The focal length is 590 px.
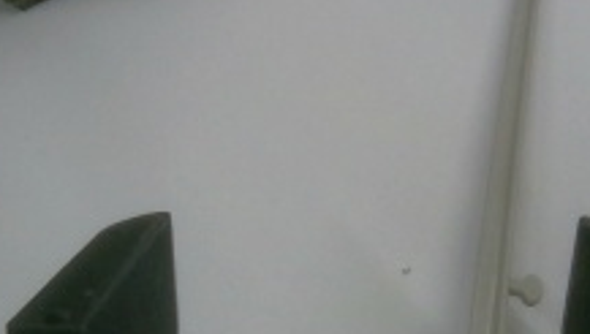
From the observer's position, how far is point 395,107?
0.834ft

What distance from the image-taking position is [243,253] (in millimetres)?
217

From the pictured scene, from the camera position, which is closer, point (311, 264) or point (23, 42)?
point (311, 264)

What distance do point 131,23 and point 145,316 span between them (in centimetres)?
26.1

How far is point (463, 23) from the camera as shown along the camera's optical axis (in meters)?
0.28

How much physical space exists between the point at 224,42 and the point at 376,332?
0.565 feet

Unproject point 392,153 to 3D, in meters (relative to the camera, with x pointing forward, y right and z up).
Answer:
(0.238, 0.040, 0.005)

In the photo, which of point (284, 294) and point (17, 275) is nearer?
point (284, 294)

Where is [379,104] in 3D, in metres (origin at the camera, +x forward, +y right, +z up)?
(0.257, 0.037, 0.027)

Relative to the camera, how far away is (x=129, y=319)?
0.269ft

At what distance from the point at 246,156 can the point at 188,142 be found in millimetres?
28

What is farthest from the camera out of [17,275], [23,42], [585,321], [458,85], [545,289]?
[23,42]

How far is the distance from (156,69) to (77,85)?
3.9cm

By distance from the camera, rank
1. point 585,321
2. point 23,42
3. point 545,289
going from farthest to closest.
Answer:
point 23,42 → point 545,289 → point 585,321

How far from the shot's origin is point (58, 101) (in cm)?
28.9

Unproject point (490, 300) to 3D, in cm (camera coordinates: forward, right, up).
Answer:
(18.9, 6.5, -4.4)

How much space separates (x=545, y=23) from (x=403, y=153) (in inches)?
4.07

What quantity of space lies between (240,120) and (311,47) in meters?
0.06

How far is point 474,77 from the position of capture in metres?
0.26

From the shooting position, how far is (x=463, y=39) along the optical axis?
10.88 inches

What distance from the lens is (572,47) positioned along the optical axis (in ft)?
0.86

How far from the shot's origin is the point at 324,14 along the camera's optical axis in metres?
0.30
